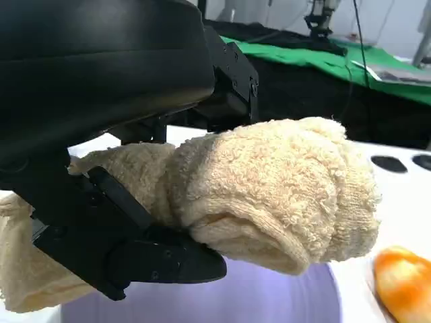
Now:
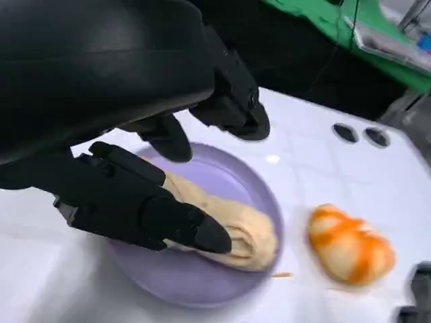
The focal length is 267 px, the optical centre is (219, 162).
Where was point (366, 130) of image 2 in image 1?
[414, 158]
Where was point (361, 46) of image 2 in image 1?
[378, 79]
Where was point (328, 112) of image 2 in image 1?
[364, 146]
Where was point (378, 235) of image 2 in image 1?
out of view
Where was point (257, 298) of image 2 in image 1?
out of view
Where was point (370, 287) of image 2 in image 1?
out of view
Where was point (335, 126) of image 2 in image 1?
[374, 158]
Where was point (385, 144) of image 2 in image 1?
out of view
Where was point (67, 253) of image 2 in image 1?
out of view
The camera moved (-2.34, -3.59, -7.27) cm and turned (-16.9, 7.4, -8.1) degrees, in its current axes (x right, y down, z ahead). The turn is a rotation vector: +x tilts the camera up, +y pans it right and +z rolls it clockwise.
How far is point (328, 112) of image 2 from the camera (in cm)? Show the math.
Match in image 1: (364, 146)
Lens distortion: small
Without the rotation = (364, 146) rotated by (16.9, -7.4, 8.1) degrees = (334, 86)
Shift in y = 86 - 112 = -26 px
Pixels from centre = 86 - 162 = -76 px
Depth = (focal length · move down - pixels from centre · move ahead) / shift = (267 · (-3.59) - (-76) · (-7.27)) / (-26) = (-958.53 - 552.52) / (-26) = -1511.05 / (-26) = 58.1 cm
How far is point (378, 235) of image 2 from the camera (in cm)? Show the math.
Match in image 1: out of view, so can't triangulate
Depth by eye ≈ 31.9 cm
